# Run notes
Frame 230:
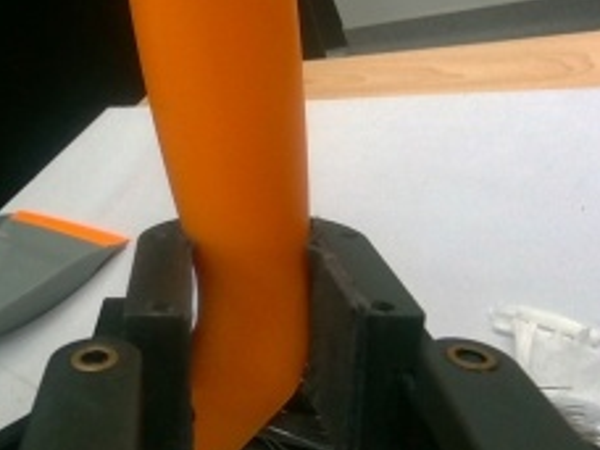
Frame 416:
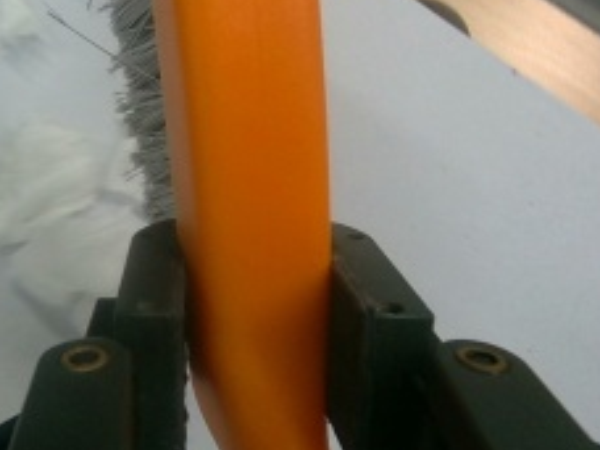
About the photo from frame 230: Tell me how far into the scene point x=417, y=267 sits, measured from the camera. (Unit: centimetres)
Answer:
~30.1 cm
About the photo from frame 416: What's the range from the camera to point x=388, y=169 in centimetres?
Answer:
~27.8 cm
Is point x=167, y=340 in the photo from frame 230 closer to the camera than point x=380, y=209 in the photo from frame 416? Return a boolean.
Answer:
true
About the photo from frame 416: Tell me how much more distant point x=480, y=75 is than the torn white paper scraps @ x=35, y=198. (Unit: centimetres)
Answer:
~11.4 cm
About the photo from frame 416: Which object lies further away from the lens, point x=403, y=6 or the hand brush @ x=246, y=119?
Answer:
point x=403, y=6
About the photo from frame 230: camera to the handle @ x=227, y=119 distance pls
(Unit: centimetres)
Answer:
~8.5 cm
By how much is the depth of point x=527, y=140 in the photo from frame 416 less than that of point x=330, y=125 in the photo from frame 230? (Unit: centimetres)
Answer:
12.0 cm
